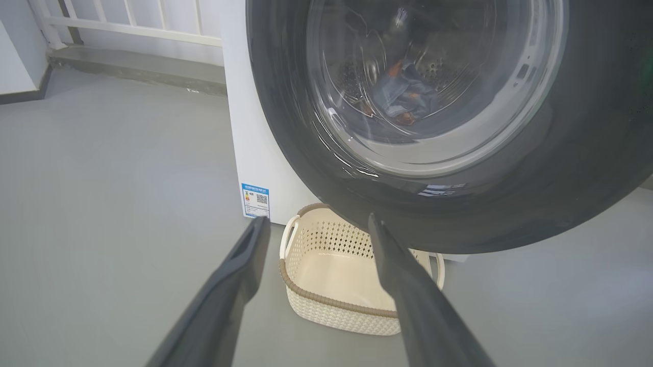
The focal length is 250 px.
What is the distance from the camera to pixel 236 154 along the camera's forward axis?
0.512 metres

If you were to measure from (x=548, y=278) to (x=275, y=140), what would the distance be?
2.430ft

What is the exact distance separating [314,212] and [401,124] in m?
0.251

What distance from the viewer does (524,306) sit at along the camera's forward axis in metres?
0.533

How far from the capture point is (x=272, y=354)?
415mm

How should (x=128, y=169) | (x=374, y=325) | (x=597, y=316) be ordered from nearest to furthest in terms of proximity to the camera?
(x=374, y=325)
(x=597, y=316)
(x=128, y=169)

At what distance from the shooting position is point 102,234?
0.554m

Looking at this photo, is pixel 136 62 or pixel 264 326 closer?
pixel 264 326

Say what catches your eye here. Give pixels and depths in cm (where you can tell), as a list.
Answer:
- blue label (255,200): 58.4 cm
- door glass (433,76)

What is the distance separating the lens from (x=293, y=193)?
551 mm

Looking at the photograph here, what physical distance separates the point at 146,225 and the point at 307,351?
475 millimetres

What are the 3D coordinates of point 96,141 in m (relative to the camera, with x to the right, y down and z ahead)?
(-0.773, -0.127, 0.803)

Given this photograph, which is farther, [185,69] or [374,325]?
[185,69]

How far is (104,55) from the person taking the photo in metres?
1.159

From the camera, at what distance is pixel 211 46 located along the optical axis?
1128 millimetres

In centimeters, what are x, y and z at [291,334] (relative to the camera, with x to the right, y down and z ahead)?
(-6.2, 28.2, 44.5)

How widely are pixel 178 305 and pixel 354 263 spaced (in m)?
0.370

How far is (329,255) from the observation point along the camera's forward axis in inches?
23.36
